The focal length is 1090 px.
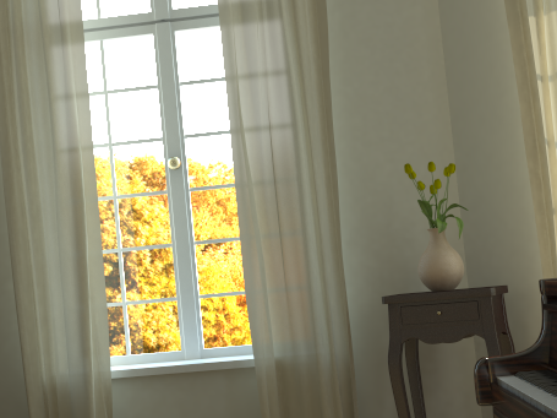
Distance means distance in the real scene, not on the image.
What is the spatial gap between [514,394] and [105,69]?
333 centimetres

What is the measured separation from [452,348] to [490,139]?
3.42 ft

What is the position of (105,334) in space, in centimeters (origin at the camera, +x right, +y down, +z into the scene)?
(-86, 62, 534)

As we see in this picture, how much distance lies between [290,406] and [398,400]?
1.93 feet

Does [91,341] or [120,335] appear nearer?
[91,341]

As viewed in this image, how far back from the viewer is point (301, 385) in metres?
5.30

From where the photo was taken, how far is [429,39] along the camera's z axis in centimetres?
554

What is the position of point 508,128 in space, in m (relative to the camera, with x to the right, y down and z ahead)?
(1.09, -0.38, 5.26)

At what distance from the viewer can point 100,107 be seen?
5910 millimetres

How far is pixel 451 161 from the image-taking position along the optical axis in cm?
549

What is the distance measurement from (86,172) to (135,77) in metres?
0.76

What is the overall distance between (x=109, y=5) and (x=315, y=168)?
156cm

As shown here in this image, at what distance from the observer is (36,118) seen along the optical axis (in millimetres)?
5449

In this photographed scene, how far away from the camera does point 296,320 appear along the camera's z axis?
5.31 metres

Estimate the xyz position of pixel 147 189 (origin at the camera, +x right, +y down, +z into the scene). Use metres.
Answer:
(-0.71, -0.11, 5.87)

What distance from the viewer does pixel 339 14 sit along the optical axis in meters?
5.56

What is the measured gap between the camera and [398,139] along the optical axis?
18.1 ft

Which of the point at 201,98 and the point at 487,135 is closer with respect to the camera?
the point at 487,135

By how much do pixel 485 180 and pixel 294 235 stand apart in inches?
37.9

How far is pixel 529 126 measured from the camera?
4.97 meters

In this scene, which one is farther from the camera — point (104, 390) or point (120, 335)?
point (120, 335)
